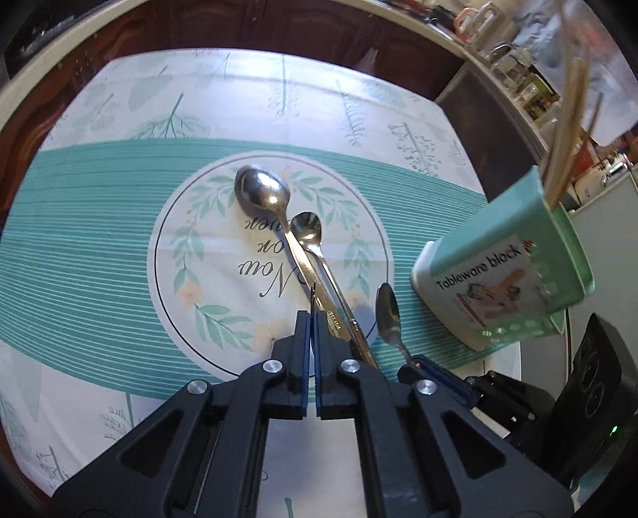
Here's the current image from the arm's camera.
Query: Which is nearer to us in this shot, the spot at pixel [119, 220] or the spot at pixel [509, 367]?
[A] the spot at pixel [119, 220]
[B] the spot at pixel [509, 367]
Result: A
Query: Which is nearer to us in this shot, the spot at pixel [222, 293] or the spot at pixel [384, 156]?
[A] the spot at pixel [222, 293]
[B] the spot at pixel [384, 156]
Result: A
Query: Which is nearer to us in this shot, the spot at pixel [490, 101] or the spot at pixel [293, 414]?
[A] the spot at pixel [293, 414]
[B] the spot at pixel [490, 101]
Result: A
